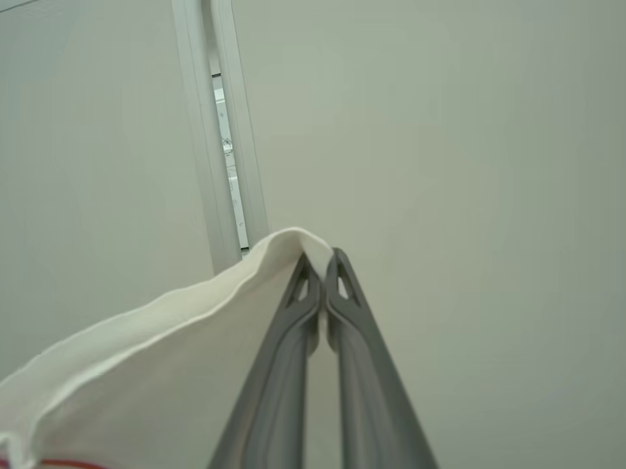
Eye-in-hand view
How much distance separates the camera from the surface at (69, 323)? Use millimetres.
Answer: About 456 mm
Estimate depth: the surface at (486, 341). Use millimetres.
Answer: About 416 mm
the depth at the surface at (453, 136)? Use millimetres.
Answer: About 420 mm
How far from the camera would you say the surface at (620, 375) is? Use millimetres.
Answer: About 397 mm
